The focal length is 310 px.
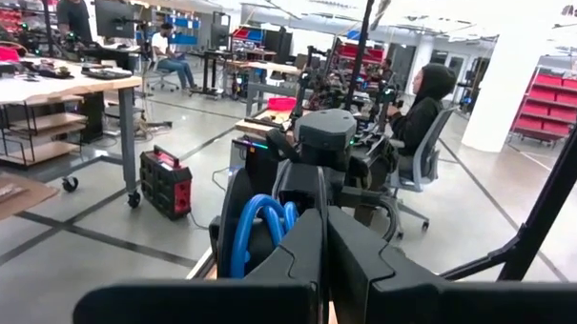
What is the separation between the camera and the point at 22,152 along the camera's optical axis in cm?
191.2

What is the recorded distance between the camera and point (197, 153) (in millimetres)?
3665

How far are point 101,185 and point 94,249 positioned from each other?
900 mm

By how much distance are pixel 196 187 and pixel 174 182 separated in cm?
68.4

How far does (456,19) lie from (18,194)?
569.8 centimetres

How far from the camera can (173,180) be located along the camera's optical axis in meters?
2.234

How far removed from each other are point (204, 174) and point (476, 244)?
2600 millimetres

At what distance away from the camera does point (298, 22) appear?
216.98 inches

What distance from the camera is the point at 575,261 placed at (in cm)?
255.3

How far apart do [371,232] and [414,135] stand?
2490 mm

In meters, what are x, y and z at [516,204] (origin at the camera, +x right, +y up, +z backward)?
(2.615, -0.487, -3.438)

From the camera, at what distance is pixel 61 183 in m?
2.539

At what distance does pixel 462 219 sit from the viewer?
2.955m

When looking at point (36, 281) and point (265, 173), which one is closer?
point (36, 281)

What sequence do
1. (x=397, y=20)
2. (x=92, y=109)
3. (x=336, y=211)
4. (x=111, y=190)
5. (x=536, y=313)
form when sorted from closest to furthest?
(x=536, y=313) < (x=336, y=211) < (x=111, y=190) < (x=92, y=109) < (x=397, y=20)

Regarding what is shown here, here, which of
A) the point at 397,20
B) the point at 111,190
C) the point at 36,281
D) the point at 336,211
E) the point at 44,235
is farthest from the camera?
the point at 397,20

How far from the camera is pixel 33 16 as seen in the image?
12.388 feet

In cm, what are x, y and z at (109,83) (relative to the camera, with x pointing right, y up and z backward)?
(-106.4, 46.7, -185.4)

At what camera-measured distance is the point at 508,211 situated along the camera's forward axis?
3.254 metres

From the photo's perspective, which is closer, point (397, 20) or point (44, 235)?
point (44, 235)

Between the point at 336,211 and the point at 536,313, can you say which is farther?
the point at 336,211

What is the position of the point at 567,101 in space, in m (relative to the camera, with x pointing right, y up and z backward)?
(4.407, 0.955, -4.730)

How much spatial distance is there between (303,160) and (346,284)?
0.257 m
